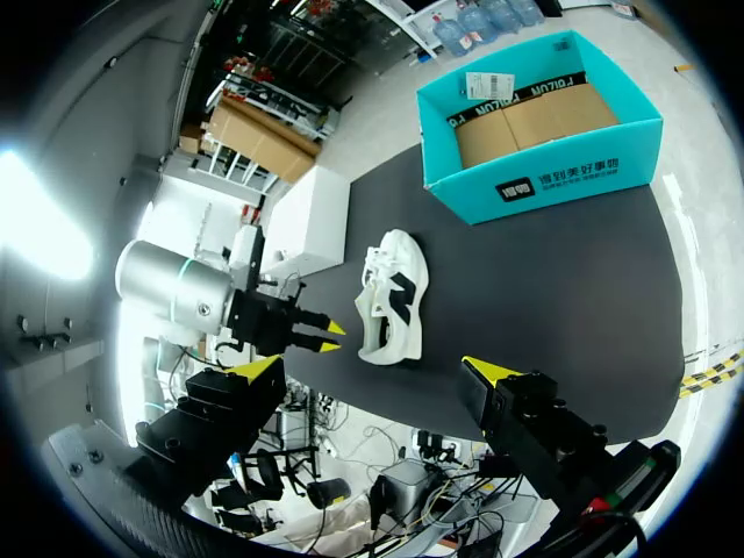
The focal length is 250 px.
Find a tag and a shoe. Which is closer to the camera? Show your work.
Tag: pixel (484, 86), depth ≈ 37.1 cm
Shoe: pixel (396, 273), depth ≈ 48.5 cm
Compare the depths: 37.1 < 48.5
Closer to the camera: tag
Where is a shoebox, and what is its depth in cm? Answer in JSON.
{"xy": [562, 130], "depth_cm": 31.3}
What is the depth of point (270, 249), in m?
0.931
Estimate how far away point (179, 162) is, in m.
3.583
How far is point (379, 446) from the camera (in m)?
1.360
